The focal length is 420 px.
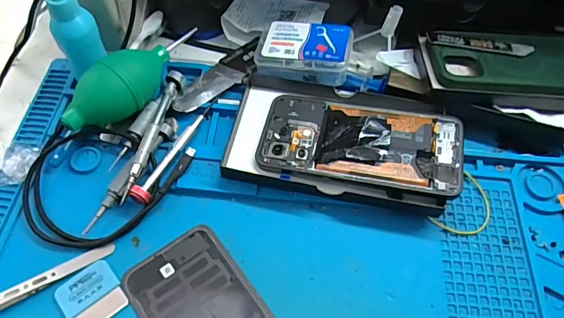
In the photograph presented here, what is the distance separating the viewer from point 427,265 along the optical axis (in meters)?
0.322

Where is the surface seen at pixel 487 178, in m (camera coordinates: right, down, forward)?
(0.177, 0.017, 0.363)

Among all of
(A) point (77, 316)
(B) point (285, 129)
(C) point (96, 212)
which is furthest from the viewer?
(B) point (285, 129)

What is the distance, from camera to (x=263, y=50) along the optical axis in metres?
0.378

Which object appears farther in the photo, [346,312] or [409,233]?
[409,233]

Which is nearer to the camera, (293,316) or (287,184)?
(293,316)

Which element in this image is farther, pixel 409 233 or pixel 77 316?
pixel 409 233

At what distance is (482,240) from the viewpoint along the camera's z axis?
335 millimetres

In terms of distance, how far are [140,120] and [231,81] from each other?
92 millimetres

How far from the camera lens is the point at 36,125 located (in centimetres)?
37.4

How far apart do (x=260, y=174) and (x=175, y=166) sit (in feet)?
0.230

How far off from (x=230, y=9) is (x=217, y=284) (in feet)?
0.883

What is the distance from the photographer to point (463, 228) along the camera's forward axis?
340mm

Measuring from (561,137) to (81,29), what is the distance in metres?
0.415

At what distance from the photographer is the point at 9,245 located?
31.6cm

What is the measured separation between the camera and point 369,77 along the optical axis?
0.386 m

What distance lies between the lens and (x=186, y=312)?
11.63 inches

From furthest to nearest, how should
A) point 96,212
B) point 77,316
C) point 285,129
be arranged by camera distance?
point 285,129, point 96,212, point 77,316

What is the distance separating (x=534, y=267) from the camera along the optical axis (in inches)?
12.66

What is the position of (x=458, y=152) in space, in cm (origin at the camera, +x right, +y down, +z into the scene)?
(14.0, -0.5, 33.4)

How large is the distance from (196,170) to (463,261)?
22.3cm

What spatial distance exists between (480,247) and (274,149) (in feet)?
0.591

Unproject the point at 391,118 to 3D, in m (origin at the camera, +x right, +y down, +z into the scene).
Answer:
(0.092, -0.034, 0.355)
